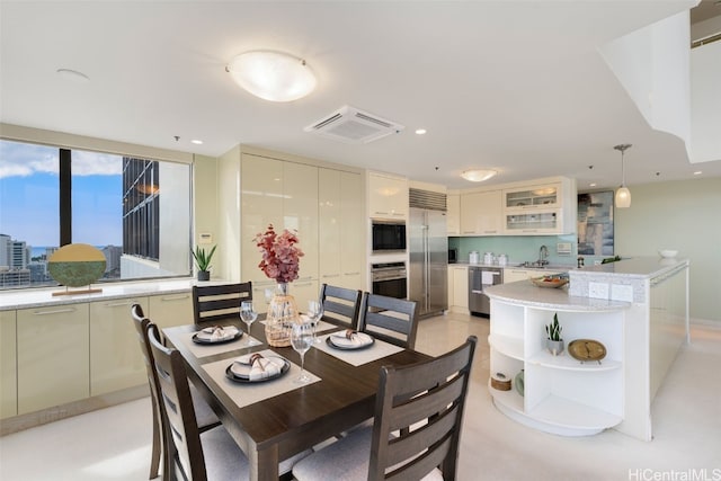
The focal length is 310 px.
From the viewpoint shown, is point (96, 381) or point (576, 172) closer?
point (96, 381)

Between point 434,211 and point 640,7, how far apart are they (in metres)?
4.12

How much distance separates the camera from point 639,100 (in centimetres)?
218

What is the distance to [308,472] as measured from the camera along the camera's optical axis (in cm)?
113

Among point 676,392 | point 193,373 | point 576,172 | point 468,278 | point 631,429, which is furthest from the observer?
point 468,278

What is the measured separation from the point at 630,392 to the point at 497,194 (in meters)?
3.80

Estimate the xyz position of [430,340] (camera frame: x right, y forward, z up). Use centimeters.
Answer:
(91, 400, -129)

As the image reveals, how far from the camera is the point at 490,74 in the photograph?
5.86ft

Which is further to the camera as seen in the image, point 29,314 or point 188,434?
point 29,314

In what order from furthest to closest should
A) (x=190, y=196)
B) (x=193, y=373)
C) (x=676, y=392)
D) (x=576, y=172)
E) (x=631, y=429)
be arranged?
(x=576, y=172), (x=190, y=196), (x=676, y=392), (x=631, y=429), (x=193, y=373)

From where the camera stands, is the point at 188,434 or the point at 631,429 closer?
the point at 188,434

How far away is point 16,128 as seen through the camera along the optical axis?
2555 millimetres

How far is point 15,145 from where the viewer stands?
263 cm

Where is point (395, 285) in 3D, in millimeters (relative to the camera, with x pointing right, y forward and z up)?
(528, 4621, -670)

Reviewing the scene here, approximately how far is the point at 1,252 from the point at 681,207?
849cm

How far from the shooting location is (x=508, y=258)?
18.8ft

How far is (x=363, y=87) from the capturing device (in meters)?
1.93

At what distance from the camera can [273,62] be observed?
5.11 ft

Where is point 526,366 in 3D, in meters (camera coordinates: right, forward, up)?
(1.17, 2.19, -0.89)

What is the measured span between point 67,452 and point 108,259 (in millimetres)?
1728

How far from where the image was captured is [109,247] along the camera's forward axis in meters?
3.09

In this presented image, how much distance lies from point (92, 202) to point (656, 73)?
513 centimetres

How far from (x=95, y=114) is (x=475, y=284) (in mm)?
5212
